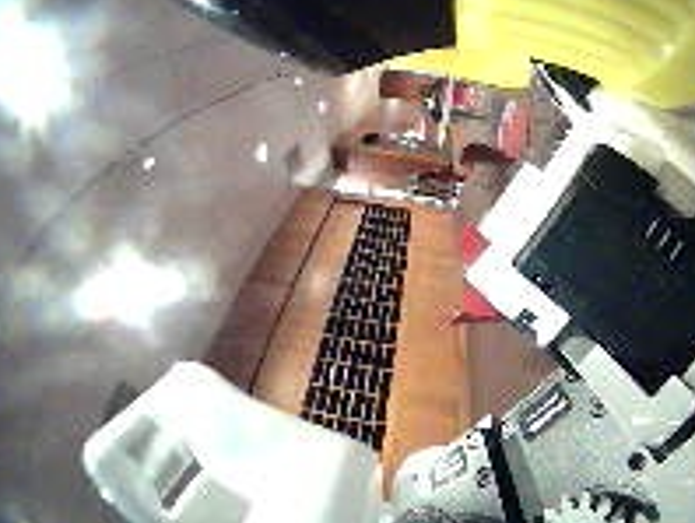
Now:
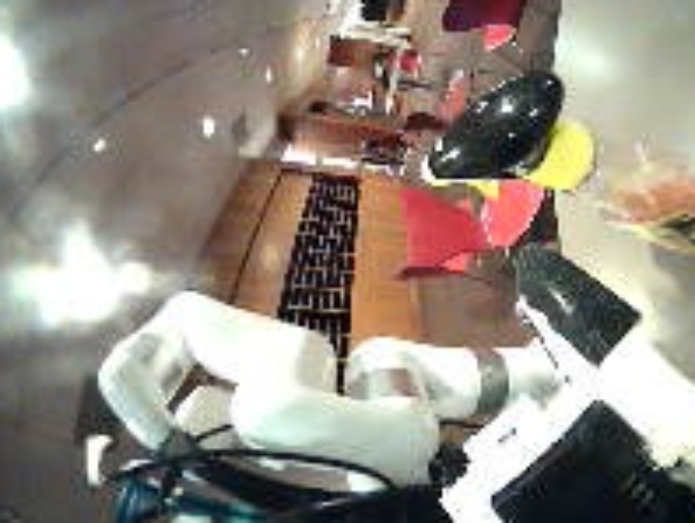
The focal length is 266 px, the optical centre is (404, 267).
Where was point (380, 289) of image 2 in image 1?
[427, 325]
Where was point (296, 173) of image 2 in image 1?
[349, 203]
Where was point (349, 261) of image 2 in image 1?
[397, 294]
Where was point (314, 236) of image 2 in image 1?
[363, 266]
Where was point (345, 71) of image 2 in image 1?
[397, 103]
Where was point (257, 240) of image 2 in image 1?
[307, 267]
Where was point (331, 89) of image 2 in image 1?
[384, 121]
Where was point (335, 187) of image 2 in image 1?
[386, 218]
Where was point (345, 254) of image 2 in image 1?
[394, 286]
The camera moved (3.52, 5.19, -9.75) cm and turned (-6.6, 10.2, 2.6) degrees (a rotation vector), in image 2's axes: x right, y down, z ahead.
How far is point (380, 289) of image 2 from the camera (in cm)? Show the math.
Match in image 1: (427, 325)
Lens distortion: small
With the camera's turn undone = (427, 325) rotated by (6.6, -10.2, -2.6) degrees = (381, 293)
Disparity in y = 293 − 289 = 4 px, too small to triangulate
Estimated depth ≈ 334.4 cm
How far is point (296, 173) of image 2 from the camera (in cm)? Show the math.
Match in image 1: (349, 203)
Lens distortion: too large to triangulate
Estimated depth ≈ 393.0 cm
